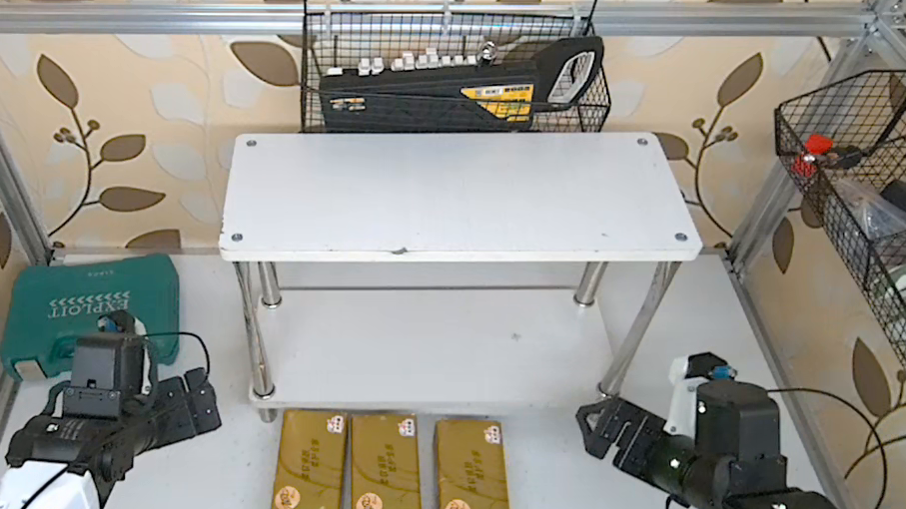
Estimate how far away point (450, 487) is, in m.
0.893
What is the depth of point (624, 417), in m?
0.749
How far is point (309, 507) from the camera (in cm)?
86.8
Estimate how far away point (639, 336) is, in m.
0.872
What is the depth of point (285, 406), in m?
0.972
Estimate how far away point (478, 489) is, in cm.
88.1
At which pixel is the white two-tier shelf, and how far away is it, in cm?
(511, 267), 122.8 cm
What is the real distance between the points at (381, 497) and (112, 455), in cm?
38.4
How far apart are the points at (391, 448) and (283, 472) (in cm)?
13.8
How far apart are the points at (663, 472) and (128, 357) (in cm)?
51.9
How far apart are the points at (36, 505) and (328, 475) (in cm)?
43.6
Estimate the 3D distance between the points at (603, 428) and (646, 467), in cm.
5.7
